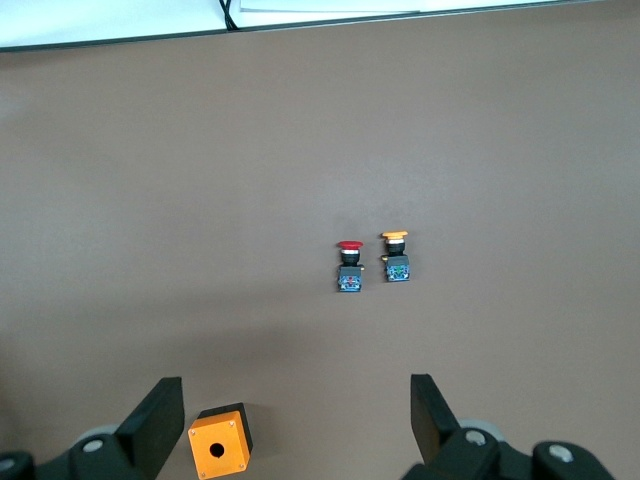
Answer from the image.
**How far does the orange box @ column 221, row 441 lie from the point of view of this shot?
A. 87.9 cm
B. 56.4 cm**
B. 56.4 cm

**Along the viewing direction, how far away is the point at column 582, row 15?
A. 227.4 cm
B. 117.9 cm
C. 61.2 cm
D. 438.4 cm**
C. 61.2 cm

**The point at column 479, row 105 is less than 150 cm from camera, true?
A. No
B. Yes**
B. Yes

**Distance from the orange box @ column 221, row 441 to the point at column 582, row 15?
A. 86.4 cm
B. 9.1 cm
C. 40.9 cm
D. 19.3 cm**
A. 86.4 cm

**does the point at column 507, row 182 sit further than 29 cm away from the lens
A. No
B. Yes**
B. Yes

**How far is it from the point at column 264, row 193 over to the point at column 507, row 182?
A. 26.0 cm
B. 39.0 cm**
B. 39.0 cm

**Length of the straight line joining the point at column 303, row 441 and the point at column 357, row 161?
A. 46.2 cm
B. 18.2 cm
C. 29.0 cm
D. 11.4 cm**
A. 46.2 cm

**Compute the norm of the vector from the point at column 64, row 274 to the point at column 479, row 105.
A. 72.3 cm
B. 15.2 cm
C. 25.6 cm
D. 43.0 cm**
A. 72.3 cm

